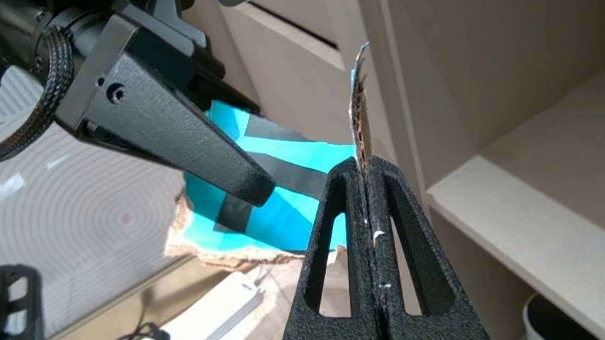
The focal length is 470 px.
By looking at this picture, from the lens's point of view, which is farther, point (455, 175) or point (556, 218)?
point (455, 175)

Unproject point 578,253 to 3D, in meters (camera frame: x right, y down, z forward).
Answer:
(0.195, 0.059, 0.320)

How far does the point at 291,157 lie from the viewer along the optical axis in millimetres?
199

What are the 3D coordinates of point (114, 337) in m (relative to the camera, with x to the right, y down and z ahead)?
(-0.400, 0.358, 1.008)

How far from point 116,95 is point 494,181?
1.053 ft

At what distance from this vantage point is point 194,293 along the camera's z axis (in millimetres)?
1037

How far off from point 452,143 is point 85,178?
2.169ft

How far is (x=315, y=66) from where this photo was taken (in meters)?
0.441

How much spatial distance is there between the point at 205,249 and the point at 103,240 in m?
0.799

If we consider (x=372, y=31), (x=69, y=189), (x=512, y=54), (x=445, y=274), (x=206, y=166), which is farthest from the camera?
(x=69, y=189)

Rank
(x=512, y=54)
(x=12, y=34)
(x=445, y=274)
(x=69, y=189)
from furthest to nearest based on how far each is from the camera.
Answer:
(x=69, y=189) → (x=512, y=54) → (x=12, y=34) → (x=445, y=274)

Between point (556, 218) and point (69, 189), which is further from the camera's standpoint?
point (69, 189)

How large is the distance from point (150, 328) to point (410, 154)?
0.763 metres

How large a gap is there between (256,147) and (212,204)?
0.032 meters

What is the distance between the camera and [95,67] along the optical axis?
178 mm

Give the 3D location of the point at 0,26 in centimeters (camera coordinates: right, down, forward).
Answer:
(-13.7, -6.5, 22.0)

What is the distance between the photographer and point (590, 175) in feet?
1.202

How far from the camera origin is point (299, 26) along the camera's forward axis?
0.450 m

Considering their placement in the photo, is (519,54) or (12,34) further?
(519,54)

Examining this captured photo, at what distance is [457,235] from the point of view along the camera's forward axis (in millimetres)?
478

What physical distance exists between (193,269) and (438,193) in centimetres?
72.8

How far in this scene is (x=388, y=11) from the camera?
32.1 centimetres

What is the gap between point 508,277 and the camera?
577 millimetres
